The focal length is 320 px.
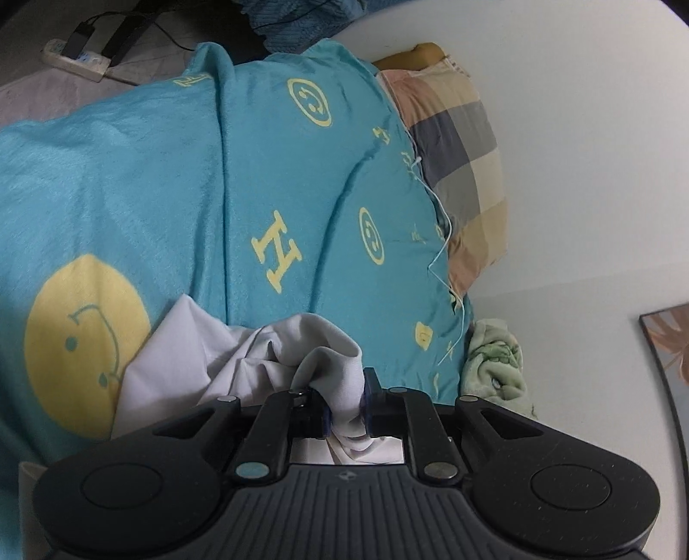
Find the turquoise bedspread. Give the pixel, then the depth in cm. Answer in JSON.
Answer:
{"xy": [172, 181], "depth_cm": 15.5}

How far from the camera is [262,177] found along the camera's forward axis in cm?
22.5

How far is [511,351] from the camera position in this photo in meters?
0.928

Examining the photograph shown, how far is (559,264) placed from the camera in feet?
4.011

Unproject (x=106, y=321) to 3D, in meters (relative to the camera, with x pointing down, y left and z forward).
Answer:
(0.008, 0.104, 0.110)

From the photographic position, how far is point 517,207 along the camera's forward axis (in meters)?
1.111

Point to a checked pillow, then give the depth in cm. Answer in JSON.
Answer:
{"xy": [457, 164], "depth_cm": 81.1}

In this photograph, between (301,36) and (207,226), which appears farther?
(301,36)

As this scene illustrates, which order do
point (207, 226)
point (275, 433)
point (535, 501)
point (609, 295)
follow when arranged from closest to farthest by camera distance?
point (535, 501), point (275, 433), point (207, 226), point (609, 295)

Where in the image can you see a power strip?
(78, 60)

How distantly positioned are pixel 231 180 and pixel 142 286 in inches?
3.81

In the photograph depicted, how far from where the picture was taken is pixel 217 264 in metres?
0.175

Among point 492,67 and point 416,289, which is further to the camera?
point 492,67

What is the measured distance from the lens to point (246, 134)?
21.5 cm

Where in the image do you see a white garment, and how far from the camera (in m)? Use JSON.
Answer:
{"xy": [190, 366], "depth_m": 0.127}

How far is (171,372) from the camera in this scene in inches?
4.77

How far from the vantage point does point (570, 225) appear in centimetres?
108.8

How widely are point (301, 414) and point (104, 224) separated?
4.91 inches

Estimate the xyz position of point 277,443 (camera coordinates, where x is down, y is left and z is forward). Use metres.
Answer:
(0.035, 0.017, 0.073)

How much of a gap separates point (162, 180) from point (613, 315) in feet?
5.011

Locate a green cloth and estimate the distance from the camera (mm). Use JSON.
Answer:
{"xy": [495, 366], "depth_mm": 837}

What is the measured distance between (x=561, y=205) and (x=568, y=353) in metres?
0.596
